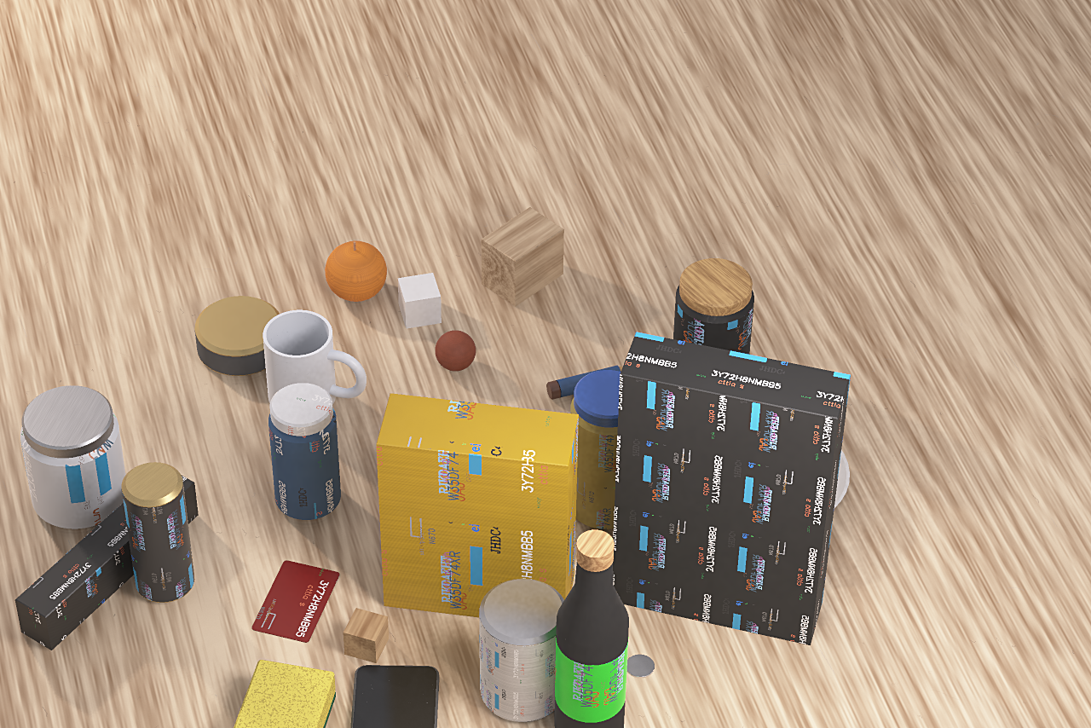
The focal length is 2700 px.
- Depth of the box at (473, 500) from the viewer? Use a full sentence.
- Seen from the camera, the box at (473, 500) lies at a depth of 2.30 metres.
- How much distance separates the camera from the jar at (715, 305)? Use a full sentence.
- From where the picture was taken, the jar at (715, 305) is about 2.53 metres away.
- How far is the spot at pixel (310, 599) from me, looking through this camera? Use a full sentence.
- The depth of the spot at pixel (310, 599) is 2.42 metres.
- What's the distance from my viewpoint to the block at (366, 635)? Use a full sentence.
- The estimated depth of the block at (366, 635) from the camera is 2.35 metres.
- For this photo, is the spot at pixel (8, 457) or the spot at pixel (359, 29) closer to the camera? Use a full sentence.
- Of the spot at pixel (8, 457) and the spot at pixel (359, 29), the camera is closer to the spot at pixel (8, 457).
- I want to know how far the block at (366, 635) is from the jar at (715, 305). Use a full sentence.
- From the block at (366, 635) to the jar at (715, 305) it is 0.46 metres.
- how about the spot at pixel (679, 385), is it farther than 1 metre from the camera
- Yes
